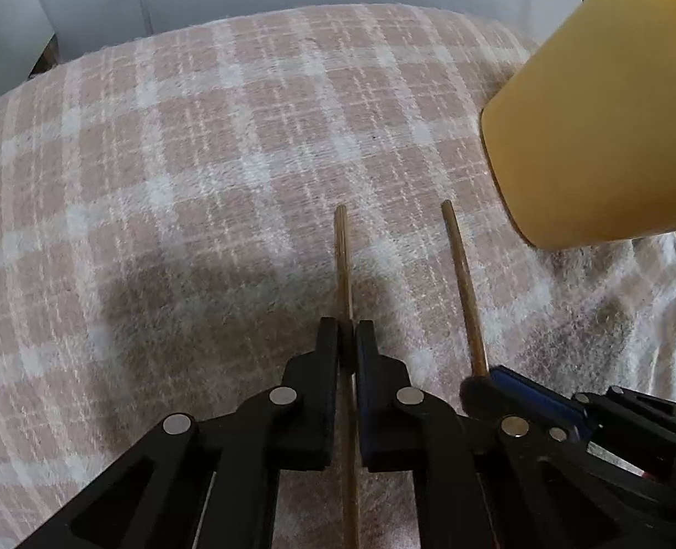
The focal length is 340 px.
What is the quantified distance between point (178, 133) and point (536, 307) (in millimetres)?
164

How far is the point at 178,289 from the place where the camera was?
0.100 metres

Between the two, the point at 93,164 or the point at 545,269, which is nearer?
the point at 93,164

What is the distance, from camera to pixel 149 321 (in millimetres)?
96

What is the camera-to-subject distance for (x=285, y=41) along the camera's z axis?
119 millimetres

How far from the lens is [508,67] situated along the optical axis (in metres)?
0.157

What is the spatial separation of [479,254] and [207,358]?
10.9cm

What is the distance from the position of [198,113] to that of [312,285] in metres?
0.076

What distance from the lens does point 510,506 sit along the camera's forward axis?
0.049 m

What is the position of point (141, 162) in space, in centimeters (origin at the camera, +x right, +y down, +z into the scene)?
(-6.9, -3.8, 10.0)

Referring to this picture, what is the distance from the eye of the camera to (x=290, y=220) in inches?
4.40

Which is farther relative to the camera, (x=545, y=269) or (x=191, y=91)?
(x=545, y=269)

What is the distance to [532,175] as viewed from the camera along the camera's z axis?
0.118m

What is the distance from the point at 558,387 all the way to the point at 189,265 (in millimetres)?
168

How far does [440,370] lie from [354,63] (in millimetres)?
131

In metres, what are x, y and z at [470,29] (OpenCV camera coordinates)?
(0.080, -0.145, 0.153)

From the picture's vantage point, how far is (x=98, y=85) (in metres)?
0.096

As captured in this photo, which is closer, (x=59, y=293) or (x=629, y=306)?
(x=59, y=293)

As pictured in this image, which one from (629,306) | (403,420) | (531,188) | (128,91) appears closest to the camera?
(403,420)

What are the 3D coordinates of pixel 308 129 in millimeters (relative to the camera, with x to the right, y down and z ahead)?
(-11, -53, 117)

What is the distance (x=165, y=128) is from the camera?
10.3 centimetres

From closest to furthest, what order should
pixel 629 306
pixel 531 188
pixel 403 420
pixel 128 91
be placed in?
pixel 403 420 < pixel 128 91 < pixel 531 188 < pixel 629 306

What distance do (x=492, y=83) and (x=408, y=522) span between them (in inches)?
8.48
